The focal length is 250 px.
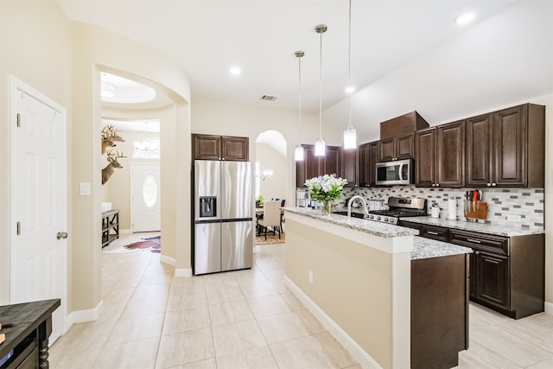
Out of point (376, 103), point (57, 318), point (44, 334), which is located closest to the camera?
point (44, 334)

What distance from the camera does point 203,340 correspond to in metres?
2.30

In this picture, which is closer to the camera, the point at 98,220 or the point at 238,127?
the point at 98,220

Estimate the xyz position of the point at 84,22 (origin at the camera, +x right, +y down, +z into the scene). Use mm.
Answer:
(-1982, -1665, 2570)

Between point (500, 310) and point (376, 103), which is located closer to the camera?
point (500, 310)

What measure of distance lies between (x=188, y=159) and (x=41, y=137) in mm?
1924

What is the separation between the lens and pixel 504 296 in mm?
2623

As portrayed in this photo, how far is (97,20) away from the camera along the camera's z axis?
253cm

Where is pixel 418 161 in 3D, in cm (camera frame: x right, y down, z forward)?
(225, -37, 395)

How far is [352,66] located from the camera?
3.47m

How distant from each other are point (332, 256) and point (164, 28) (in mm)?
2923

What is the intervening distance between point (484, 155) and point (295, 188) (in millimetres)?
3233

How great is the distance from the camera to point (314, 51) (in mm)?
3061

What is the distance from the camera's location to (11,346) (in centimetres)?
102

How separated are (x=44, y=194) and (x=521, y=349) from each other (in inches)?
170

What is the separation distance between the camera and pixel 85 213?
260 cm

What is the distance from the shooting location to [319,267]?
2.66 m

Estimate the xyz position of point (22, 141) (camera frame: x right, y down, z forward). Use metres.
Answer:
(-1.89, -0.32, 1.85)

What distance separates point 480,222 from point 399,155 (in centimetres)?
154

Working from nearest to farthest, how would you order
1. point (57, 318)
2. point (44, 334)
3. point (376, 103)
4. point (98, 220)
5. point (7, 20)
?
point (44, 334) < point (7, 20) < point (57, 318) < point (98, 220) < point (376, 103)

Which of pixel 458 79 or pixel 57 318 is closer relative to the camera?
pixel 57 318

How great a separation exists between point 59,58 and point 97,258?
2.03 metres

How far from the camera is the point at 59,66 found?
2.35 metres
